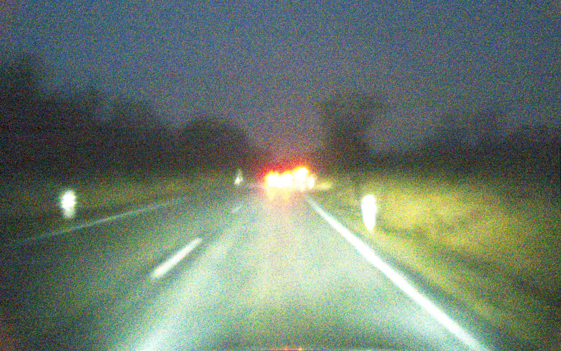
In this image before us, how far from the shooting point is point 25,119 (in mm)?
20993

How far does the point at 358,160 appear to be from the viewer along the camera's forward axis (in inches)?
2339

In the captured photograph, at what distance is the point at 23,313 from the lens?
16.7ft

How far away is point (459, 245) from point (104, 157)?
943 inches

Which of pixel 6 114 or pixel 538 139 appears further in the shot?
pixel 6 114

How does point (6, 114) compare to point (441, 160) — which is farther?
point (441, 160)

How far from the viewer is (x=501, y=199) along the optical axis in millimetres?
13740

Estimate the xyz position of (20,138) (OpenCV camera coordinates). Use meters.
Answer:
(-11.75, -1.45, 20.97)

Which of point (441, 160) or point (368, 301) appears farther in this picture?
point (441, 160)

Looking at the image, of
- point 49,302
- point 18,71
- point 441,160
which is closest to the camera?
point 49,302

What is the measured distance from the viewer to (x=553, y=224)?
1033 cm

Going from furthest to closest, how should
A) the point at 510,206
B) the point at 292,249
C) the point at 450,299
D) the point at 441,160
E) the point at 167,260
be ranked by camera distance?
the point at 441,160 > the point at 510,206 > the point at 292,249 > the point at 167,260 > the point at 450,299

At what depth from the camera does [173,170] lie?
48210mm

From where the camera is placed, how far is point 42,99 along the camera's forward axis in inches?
1147

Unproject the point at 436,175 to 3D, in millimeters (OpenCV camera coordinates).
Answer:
(7184, 144, 22309)

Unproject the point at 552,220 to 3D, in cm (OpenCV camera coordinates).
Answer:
(592, 102, 1045)

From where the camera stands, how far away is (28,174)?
67.5 ft

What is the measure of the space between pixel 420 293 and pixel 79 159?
2428 centimetres

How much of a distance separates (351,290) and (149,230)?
24.4 ft

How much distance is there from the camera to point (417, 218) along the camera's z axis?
1706 cm

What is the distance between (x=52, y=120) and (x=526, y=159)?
21476 mm

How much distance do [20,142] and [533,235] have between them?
20155 millimetres

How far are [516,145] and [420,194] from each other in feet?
14.1
